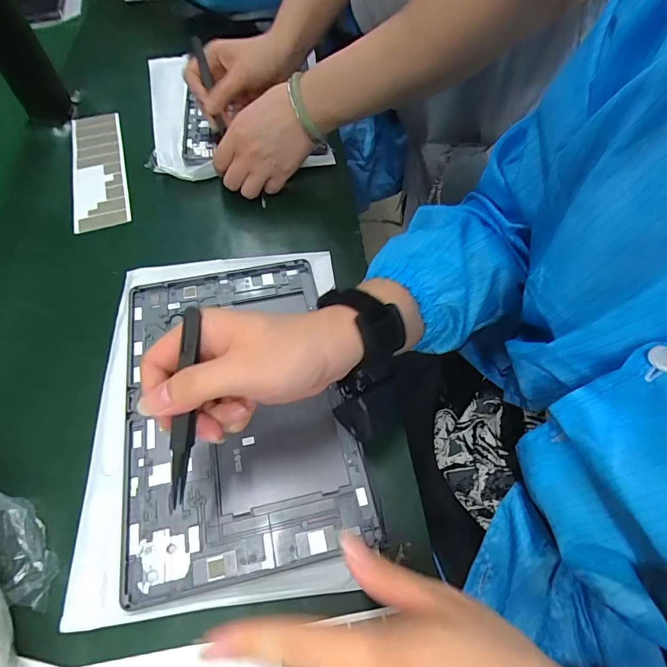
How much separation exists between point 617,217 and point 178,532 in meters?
0.321

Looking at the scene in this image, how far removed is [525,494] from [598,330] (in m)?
0.205

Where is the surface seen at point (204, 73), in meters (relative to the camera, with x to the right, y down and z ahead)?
(-0.158, -0.318, 0.506)

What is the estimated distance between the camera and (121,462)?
299 millimetres

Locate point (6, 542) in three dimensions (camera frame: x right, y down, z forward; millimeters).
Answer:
(-214, 137, 271)

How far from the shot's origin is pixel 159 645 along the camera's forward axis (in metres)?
0.248

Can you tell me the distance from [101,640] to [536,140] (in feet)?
1.386

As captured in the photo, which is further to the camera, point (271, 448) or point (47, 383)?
point (47, 383)

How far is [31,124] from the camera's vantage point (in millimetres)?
526

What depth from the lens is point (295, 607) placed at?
10.08 inches

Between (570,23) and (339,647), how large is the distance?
0.482m

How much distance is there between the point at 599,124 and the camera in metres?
0.209

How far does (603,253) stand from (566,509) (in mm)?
160

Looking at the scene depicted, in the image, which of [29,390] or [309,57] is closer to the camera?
[29,390]

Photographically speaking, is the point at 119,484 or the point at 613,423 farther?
the point at 119,484

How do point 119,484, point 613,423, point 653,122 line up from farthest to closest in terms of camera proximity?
point 119,484 → point 613,423 → point 653,122

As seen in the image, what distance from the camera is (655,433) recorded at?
7.66 inches

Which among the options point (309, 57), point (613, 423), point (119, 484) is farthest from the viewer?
point (309, 57)

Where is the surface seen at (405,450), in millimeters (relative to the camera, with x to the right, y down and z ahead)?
(54, 89, 313)

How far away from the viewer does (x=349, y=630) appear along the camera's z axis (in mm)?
187

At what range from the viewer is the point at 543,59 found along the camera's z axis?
0.383 meters

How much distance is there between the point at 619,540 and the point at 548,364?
0.350 feet

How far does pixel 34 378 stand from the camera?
35.5 cm
